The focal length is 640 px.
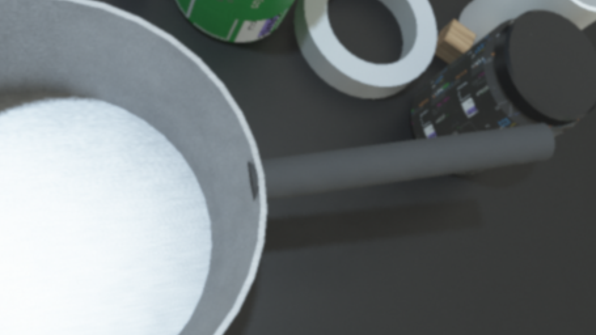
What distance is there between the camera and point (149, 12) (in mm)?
456

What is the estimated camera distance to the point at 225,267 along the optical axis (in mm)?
366

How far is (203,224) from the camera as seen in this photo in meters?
0.422

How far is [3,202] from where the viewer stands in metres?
0.389

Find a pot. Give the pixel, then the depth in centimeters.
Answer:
(34, 211), 39.3 centimeters

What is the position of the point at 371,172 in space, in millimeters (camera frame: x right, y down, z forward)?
(39, 2, 335)

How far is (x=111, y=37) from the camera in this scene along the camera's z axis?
346mm

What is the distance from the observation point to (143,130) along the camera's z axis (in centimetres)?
42.7

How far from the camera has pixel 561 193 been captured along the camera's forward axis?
0.530 m

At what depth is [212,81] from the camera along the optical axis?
1.088ft
